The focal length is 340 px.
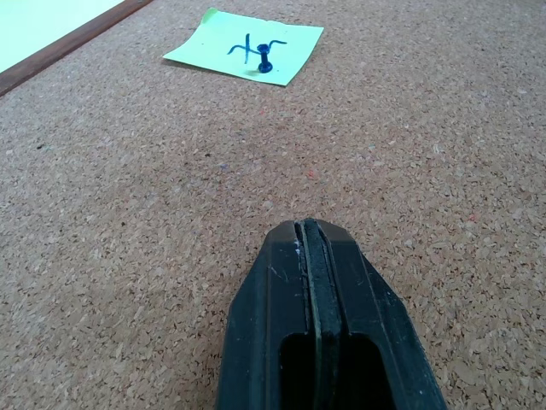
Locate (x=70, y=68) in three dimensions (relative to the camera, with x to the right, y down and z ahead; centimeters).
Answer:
(-11.9, -8.2, 19.2)

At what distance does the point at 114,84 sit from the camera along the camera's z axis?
17.8cm

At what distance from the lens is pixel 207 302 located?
0.098 m

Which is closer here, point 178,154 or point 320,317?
point 320,317

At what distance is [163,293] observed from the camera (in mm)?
101

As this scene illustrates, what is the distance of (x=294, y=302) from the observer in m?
0.064

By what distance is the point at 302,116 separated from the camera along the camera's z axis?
0.149m

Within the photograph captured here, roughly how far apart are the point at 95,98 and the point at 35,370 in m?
0.132

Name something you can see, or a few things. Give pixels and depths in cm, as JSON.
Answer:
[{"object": "dark pushpin", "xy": [264, 65], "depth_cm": 17.3}]

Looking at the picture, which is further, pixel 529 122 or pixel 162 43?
pixel 162 43

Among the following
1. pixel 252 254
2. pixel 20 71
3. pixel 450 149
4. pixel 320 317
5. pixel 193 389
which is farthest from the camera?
pixel 20 71

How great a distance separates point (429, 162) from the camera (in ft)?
0.412

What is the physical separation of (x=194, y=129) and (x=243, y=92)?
3.3 cm

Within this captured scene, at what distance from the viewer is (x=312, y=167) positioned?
0.422 ft

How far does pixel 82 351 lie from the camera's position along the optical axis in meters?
0.092

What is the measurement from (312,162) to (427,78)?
0.263ft

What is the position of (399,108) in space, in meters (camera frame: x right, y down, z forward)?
(0.056, -0.045, 0.147)

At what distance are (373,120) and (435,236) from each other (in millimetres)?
60
